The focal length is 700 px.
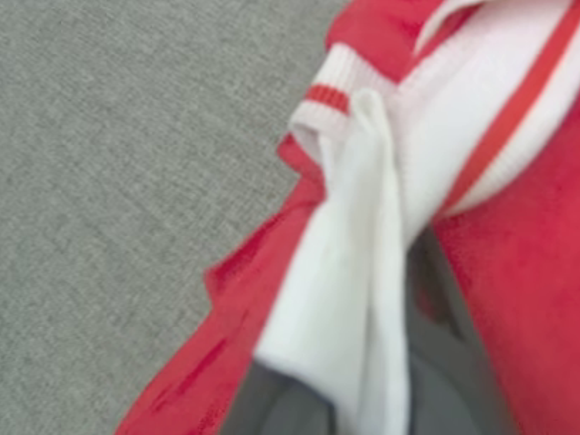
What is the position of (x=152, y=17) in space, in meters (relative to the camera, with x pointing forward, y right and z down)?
(0.209, -0.040, -0.059)

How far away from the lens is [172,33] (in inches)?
8.02

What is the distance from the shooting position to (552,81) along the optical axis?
0.089 meters

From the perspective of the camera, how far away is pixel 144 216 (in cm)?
18.5

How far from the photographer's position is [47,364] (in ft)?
0.606

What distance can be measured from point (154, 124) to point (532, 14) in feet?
0.405

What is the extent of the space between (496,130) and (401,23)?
0.027 m

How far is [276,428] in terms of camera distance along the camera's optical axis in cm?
6.8

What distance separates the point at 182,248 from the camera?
17.7 cm

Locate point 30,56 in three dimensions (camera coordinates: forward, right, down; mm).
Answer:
(224, -79, -50)

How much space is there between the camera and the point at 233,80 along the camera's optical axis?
188 millimetres

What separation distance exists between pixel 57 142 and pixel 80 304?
0.050 m

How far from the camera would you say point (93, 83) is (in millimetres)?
209

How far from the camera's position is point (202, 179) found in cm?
18.1

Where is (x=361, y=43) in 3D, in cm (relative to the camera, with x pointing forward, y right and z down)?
(10.6, 1.1, -2.7)

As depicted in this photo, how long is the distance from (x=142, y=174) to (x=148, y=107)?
0.066ft
